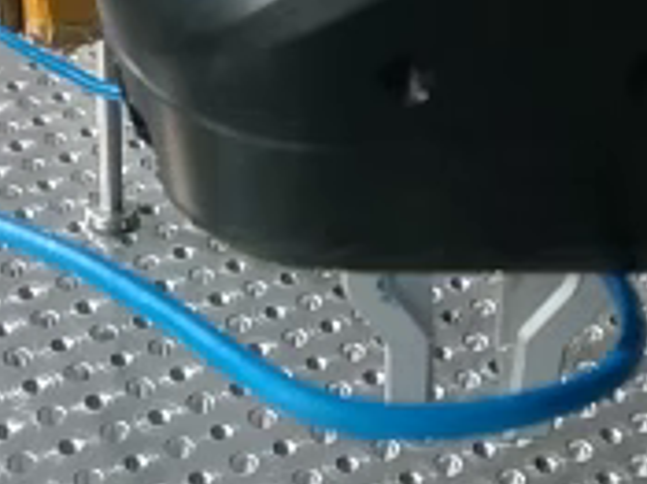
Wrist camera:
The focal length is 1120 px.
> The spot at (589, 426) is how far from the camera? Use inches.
Around 14.3in.
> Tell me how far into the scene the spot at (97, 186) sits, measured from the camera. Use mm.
Around 438mm.
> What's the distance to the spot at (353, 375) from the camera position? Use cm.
Around 36.9cm.
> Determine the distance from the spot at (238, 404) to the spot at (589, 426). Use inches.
Around 4.6in.
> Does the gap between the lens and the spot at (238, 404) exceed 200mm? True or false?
True.
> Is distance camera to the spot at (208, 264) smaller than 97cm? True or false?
True.
